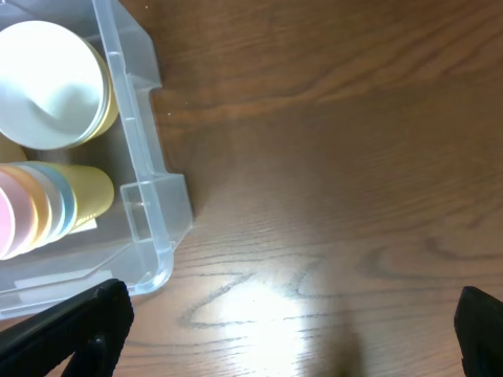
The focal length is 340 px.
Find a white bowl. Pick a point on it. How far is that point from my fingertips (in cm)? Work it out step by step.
Where the fingertips would meet: pixel (287, 312), depth ≈ 9.5 cm
White bowl: pixel (41, 85), depth ≈ 34.2 cm
Forward = object depth − fingertip depth = 34.2 − 9.5 = 24.7 cm
Right of the fingertips ≈ -25.1 cm
Down from the fingertips ≈ -13.8 cm
Distance = √(forward² + right² + down²) = √(24.7² + (-25.1)² + (-13.8)²) = 37.8 cm
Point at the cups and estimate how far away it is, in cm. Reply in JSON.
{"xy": [28, 209], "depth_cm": 25.5}
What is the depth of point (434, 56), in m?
0.38
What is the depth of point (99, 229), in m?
0.41
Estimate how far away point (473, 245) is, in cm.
40.0
